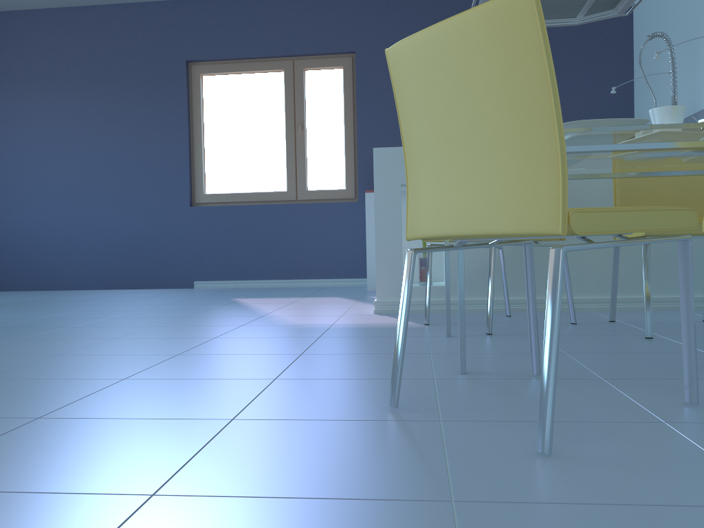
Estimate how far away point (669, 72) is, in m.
4.212
